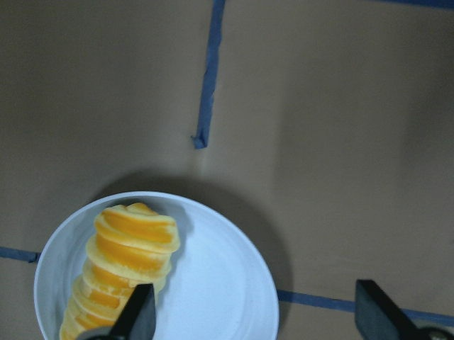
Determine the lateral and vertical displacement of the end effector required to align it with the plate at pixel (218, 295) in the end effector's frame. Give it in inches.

0.8 inches to the left / 2.6 inches down

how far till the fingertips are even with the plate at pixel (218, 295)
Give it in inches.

about 4.7 inches

